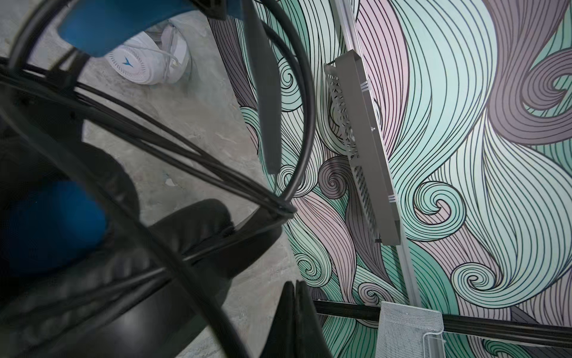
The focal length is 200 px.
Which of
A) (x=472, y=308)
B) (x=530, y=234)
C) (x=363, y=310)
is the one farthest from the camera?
(x=363, y=310)

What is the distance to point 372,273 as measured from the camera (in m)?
0.673

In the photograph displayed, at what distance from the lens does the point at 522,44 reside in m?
0.387

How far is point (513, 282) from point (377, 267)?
1.051ft

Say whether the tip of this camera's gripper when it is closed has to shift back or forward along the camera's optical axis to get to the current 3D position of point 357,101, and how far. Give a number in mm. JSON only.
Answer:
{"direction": "forward", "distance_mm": 300}

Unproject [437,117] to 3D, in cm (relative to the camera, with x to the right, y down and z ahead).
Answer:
(33.9, -12.9, 47.8)

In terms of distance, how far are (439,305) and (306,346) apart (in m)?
0.758

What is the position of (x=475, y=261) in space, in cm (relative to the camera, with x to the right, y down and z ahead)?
(47.7, 21.1, 53.0)

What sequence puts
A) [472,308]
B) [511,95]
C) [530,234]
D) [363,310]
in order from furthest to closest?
1. [363,310]
2. [472,308]
3. [530,234]
4. [511,95]

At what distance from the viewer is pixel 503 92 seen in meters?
0.417

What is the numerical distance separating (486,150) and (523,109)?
3.69 inches

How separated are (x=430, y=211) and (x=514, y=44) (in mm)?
367

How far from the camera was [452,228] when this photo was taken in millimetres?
531

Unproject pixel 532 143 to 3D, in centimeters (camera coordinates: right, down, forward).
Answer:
(49.9, -6.5, 42.1)

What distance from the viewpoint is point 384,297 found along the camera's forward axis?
2.229ft

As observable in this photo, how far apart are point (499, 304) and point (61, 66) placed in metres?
0.900

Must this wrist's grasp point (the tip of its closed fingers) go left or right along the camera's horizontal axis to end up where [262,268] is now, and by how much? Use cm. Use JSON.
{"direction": "left", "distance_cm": 9.5}

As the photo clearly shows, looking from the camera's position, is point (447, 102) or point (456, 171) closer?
point (447, 102)

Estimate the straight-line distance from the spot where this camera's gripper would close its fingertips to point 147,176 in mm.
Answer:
421

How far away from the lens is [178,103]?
0.483 metres

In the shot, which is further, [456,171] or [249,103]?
[249,103]

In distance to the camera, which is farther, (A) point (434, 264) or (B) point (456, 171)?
(A) point (434, 264)

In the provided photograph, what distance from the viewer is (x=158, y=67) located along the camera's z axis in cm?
37.3

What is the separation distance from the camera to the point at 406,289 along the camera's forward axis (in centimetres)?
63.5

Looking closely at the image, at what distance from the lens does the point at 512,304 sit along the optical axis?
0.521 m

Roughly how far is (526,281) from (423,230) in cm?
24.3

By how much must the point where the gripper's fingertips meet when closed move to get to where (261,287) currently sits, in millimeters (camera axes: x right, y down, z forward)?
(-95, 258, 504)
